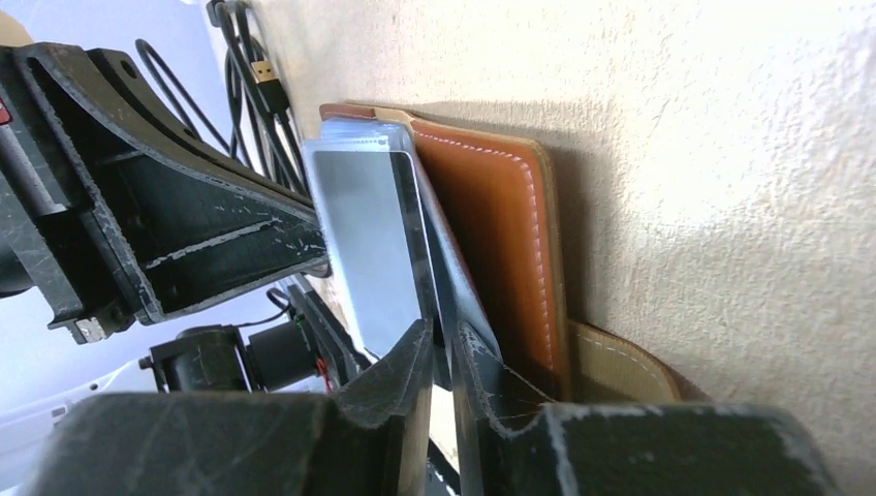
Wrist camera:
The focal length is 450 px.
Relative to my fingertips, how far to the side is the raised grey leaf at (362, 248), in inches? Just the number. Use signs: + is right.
-1.1
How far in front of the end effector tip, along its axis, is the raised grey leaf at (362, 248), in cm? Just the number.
3.0
